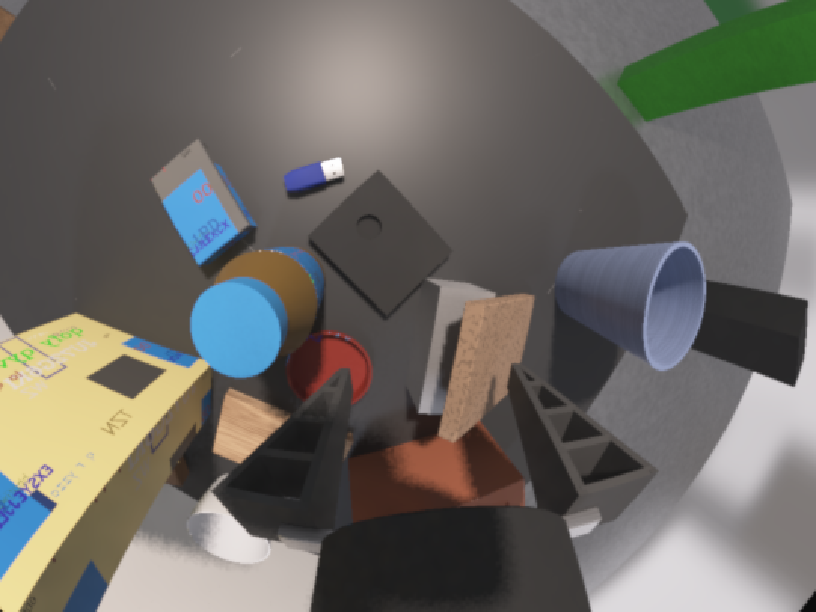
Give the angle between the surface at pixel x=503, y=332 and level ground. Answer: 42°
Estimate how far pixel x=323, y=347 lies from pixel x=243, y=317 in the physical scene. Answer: 123 millimetres
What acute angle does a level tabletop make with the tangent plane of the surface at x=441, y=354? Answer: 0°
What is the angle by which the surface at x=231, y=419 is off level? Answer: 0°
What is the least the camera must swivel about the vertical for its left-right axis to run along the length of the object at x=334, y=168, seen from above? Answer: 16°
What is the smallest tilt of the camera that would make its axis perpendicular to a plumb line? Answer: 73°
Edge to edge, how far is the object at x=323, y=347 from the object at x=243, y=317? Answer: 12 millimetres
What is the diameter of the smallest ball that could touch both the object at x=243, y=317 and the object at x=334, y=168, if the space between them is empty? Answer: 34 millimetres
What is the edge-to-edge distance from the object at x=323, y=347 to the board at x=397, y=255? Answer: 25 millimetres
